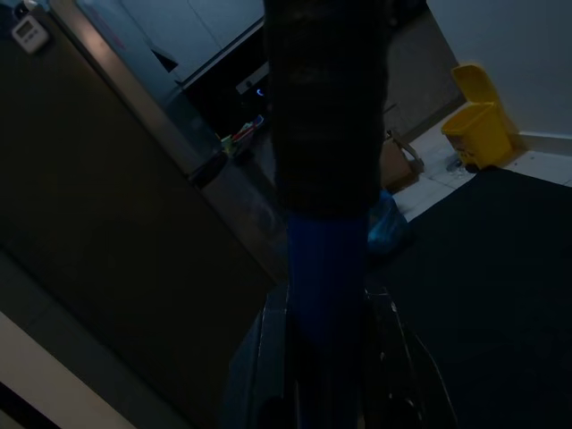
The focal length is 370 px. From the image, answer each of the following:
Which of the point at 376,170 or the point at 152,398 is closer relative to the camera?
the point at 376,170

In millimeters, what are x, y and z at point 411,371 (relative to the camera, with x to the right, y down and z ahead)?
(23, 29, 68)

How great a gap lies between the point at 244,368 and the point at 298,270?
0.02m

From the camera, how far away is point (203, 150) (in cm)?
101.5

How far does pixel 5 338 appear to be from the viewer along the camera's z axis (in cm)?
82.8

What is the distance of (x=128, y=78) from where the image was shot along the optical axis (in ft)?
2.97

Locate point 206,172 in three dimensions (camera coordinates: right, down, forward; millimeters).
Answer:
(-224, -113, 965)

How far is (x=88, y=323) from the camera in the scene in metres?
0.93

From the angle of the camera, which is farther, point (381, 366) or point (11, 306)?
point (11, 306)

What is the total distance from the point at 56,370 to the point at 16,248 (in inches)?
12.97

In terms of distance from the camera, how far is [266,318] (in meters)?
0.08

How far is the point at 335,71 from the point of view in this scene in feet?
0.19

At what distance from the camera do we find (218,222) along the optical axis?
2.970 ft

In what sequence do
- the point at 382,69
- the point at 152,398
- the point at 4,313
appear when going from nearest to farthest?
the point at 382,69 < the point at 4,313 < the point at 152,398

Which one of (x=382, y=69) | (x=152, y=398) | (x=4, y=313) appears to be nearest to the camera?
(x=382, y=69)

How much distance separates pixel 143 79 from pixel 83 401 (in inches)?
32.81

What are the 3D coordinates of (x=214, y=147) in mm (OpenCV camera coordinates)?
(-243, -213, 1159)

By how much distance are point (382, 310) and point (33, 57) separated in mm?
1058

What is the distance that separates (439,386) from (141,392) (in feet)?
3.62

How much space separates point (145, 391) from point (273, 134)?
43.89 inches

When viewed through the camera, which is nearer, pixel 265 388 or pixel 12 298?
pixel 265 388

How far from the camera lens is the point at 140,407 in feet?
3.11

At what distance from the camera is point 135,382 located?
0.98m
